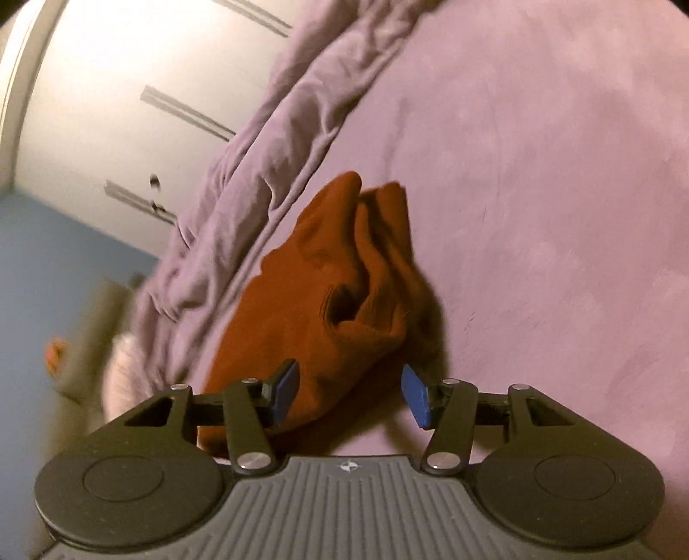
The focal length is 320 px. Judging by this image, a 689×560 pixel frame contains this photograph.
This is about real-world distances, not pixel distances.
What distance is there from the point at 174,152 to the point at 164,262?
1446 millimetres

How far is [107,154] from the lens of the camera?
5.708ft

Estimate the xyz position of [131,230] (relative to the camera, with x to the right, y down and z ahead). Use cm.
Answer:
(-182.2, -51.0, 222.7)

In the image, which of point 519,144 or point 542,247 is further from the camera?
point 519,144

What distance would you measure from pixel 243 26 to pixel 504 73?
2.058 metres

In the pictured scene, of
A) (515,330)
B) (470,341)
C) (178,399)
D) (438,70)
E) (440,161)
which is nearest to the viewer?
(178,399)

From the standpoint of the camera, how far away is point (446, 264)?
0.636 ft

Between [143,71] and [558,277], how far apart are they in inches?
95.78

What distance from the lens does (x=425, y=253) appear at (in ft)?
0.707

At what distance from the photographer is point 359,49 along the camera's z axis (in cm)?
43.9

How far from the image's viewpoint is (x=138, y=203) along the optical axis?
2.082 metres

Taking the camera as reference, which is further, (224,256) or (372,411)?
(224,256)

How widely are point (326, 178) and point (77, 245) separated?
257.4cm

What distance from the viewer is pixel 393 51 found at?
42.4cm

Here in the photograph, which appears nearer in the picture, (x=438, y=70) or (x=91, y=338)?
(x=438, y=70)

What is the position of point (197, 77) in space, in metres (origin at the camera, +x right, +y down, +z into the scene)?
(-0.983, -1.391, 1.587)

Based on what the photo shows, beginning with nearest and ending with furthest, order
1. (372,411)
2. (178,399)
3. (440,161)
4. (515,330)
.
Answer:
1. (178,399)
2. (515,330)
3. (372,411)
4. (440,161)

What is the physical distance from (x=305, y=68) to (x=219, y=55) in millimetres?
1644

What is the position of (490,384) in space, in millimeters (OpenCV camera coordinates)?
(67, 44, 137)

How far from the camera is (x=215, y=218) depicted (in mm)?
599

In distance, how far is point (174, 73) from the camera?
1.513 m

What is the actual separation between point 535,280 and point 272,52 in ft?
7.099

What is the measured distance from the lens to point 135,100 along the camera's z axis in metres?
1.548
